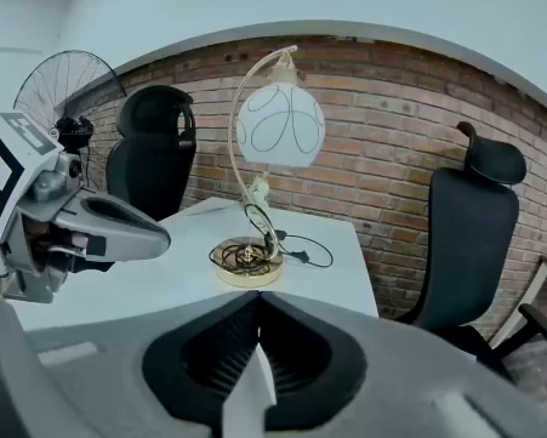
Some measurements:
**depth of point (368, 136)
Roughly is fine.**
59 cm

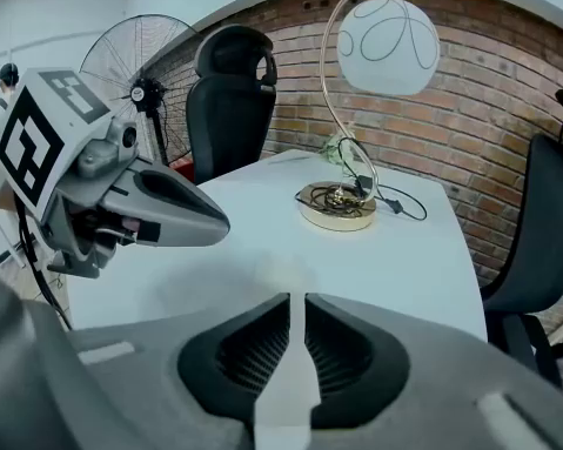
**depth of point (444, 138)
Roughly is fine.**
41 cm

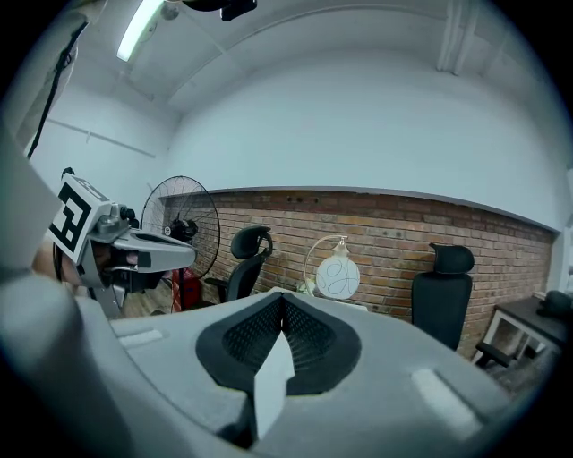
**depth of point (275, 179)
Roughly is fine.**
87 cm

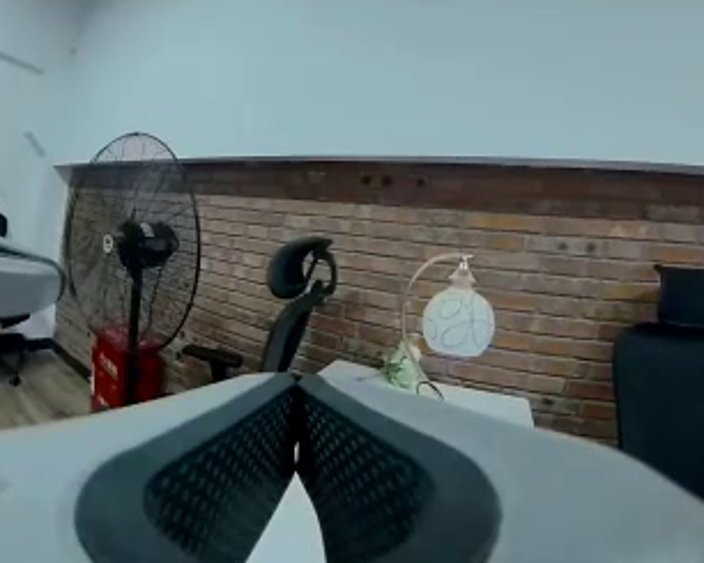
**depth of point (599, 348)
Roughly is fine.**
96 cm

